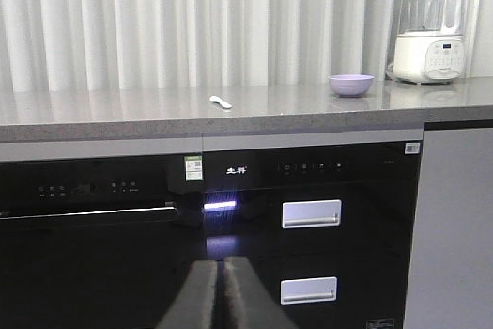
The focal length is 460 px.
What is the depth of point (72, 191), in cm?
117.0
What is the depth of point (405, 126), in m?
1.227
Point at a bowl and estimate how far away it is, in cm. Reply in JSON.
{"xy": [353, 85], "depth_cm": 136.9}
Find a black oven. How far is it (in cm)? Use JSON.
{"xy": [86, 244], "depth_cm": 120.5}
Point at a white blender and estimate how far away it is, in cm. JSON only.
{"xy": [428, 51], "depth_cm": 159.5}
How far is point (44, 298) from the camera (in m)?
1.232
